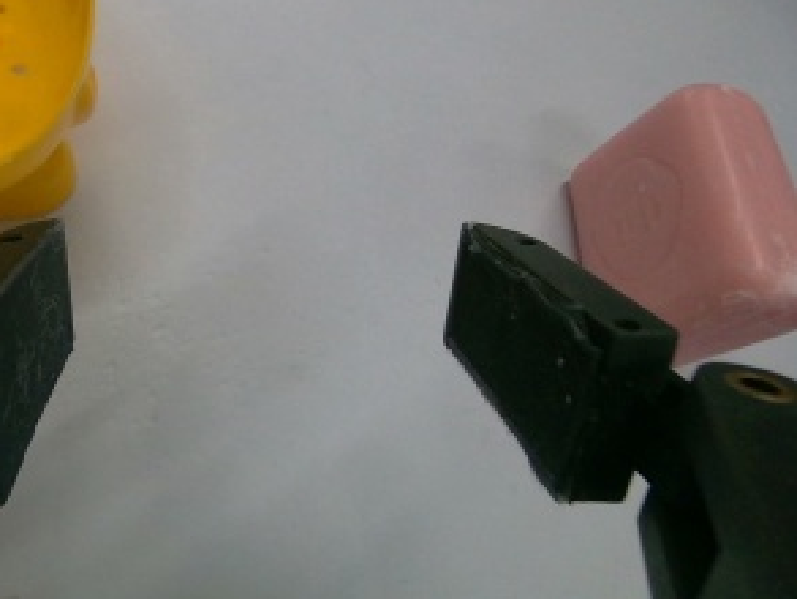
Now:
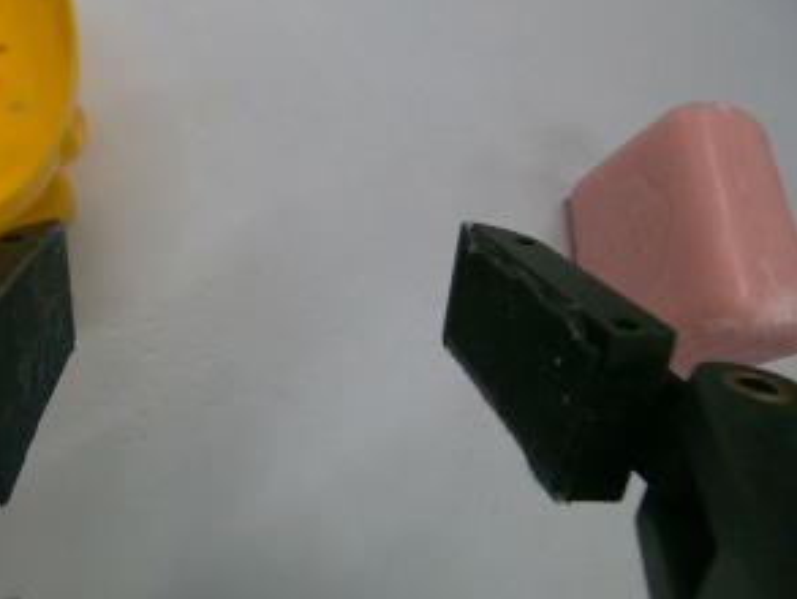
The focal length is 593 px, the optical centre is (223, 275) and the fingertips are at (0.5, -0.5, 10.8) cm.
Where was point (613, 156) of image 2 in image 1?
[615, 138]
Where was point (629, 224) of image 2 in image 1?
[635, 204]
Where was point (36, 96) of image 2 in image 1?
[40, 58]
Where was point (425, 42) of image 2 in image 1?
[424, 29]
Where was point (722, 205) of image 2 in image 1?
[732, 180]
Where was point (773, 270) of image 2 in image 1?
[786, 243]
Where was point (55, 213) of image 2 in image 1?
[56, 193]
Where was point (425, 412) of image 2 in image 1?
[424, 400]
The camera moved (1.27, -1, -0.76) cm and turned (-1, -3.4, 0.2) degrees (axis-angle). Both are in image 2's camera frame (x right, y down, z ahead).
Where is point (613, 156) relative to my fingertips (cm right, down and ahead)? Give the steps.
Match in image 1: (615, 138)
Lens distortion: small
With the camera's turn undone = (615, 138) rotated by (1, 3.4, -0.2) degrees = (669, 119)
Disparity in x = 669 − 613 = 56 px
Pixels from centre = 669 − 223 = 446 px
Depth = (focal length × move right − pixels from centre × move ahead) / disparity = (593 × 1.27 − 446 × (-0.76)) / 56 = (753.11 − (-338.96)) / 56 = 1092.07 / 56 = 19.5 cm
Right of the camera ≈ 13.0 cm
Down from the camera ≈ -4.0 cm
From the fingertips = (right, down, depth) − fingertips = (13.0, -4.0, 19.5) − (0.5, -0.5, 10.8) = (12.5, -3.5, 8.7) cm
Between the fingers? no
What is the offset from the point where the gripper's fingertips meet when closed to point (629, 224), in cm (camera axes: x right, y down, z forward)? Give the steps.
Match in image 1: (635, 204)
Lens distortion: small
With the camera's turn undone = (635, 204) rotated by (1, 3.4, -0.2) degrees = (690, 188)
Disparity in x = 690 − 629 = 61 px
Pixels from centre = 690 − 223 = 467 px
Depth = (focal length × move right − pixels from centre × move ahead) / disparity = (593 × 1.27 − 467 × (-0.76)) / 61 = (753.11 − (-354.92)) / 61 = 1108.03 / 61 = 18.2 cm
Right of the camera = (x − centre x) × depth / focal length = (629 − 223) × 18.2 / 593 = 12.5 cm
Down from the camera = (y − centre y) × depth / focal length = (224 − 275) × 18.2 / 593 = -1.6 cm
From the fingertips = (right, down, depth) − fingertips = (12.5, -1.6, 18.2) − (0.5, -0.5, 10.8) = (12.0, -1.1, 7.4) cm
Between the fingers? no
